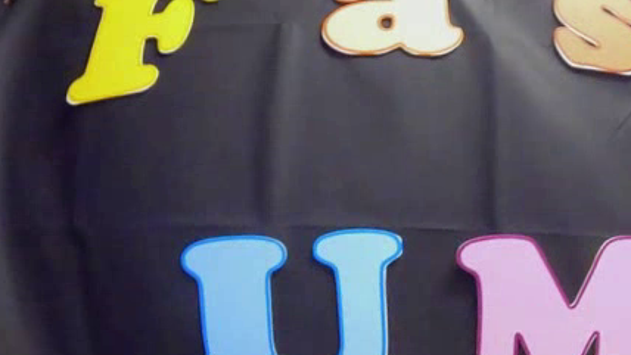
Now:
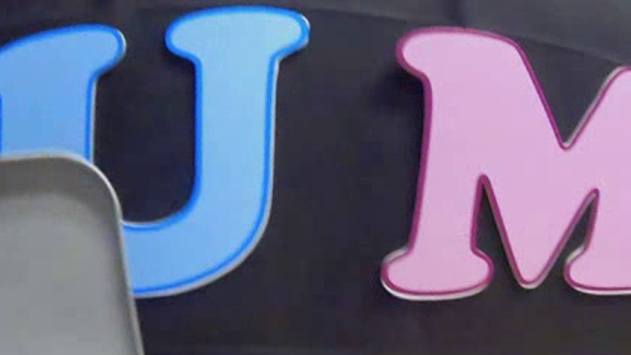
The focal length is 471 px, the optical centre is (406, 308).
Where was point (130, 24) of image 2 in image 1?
[286, 236]
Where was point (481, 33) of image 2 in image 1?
[509, 236]
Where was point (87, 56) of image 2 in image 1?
[261, 259]
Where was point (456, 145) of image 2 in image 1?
[499, 316]
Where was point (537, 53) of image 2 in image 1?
[547, 242]
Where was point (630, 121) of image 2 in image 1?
[618, 280]
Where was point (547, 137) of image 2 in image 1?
[559, 302]
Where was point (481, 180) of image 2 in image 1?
[517, 336]
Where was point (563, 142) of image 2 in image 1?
[570, 303]
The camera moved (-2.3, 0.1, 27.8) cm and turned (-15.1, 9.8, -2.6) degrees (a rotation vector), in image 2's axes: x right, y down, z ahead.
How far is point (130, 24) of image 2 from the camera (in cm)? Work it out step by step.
Same point in image 1: (286, 236)
Lens distortion: too large to triangulate
Depth ≈ 30.1 cm
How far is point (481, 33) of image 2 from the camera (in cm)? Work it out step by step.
Same point in image 1: (509, 236)
Lens distortion: too large to triangulate
Depth ≈ 38.0 cm
